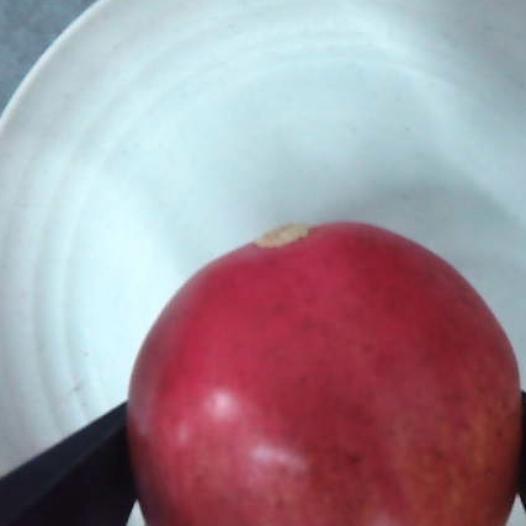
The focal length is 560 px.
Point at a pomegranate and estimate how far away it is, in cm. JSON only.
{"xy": [324, 394], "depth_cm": 8.3}
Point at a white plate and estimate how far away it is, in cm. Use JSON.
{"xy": [293, 105], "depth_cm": 16.4}
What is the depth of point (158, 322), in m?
0.103
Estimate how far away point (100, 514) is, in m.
0.090
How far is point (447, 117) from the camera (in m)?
0.157
